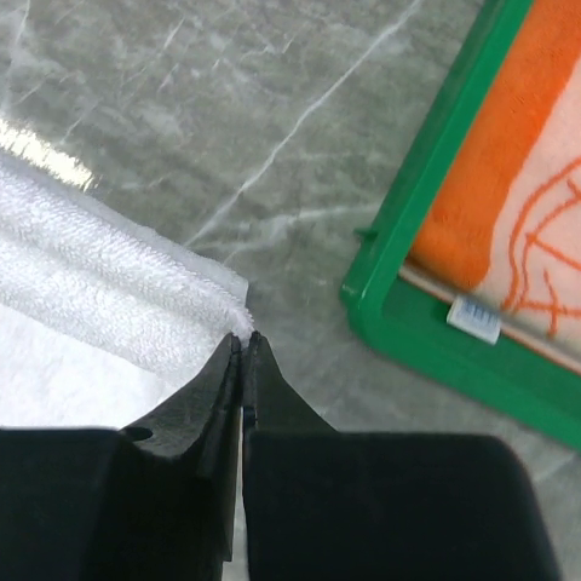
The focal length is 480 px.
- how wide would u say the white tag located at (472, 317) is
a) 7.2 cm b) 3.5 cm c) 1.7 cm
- c) 1.7 cm
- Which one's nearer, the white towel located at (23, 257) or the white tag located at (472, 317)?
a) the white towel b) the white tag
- a) the white towel
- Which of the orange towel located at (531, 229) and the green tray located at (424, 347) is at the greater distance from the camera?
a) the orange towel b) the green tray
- a) the orange towel
